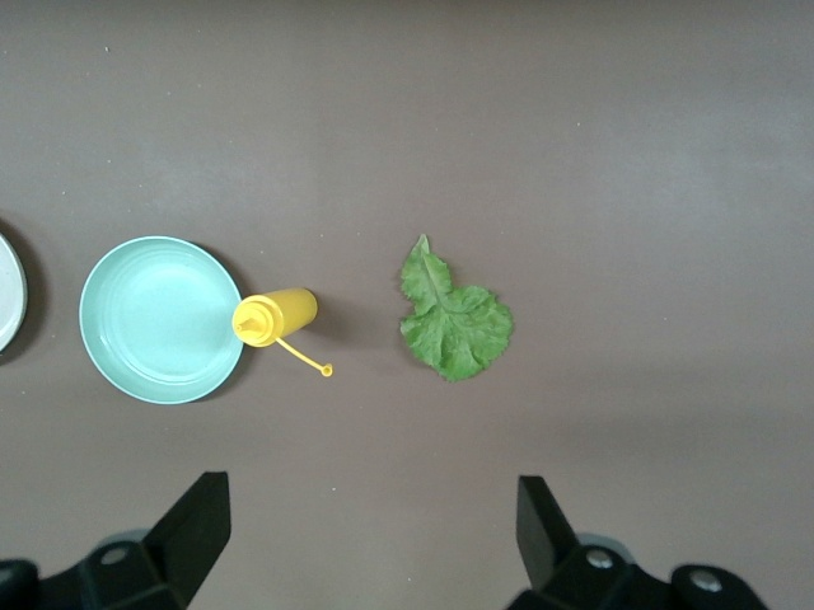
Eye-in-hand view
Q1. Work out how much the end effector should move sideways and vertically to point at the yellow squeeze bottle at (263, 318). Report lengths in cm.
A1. 11.6 centimetres left / 1.8 centimetres up.

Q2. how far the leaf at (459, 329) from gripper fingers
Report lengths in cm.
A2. Approximately 41.6 centimetres.

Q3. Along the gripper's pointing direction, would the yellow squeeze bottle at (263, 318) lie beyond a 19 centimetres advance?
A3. Yep.

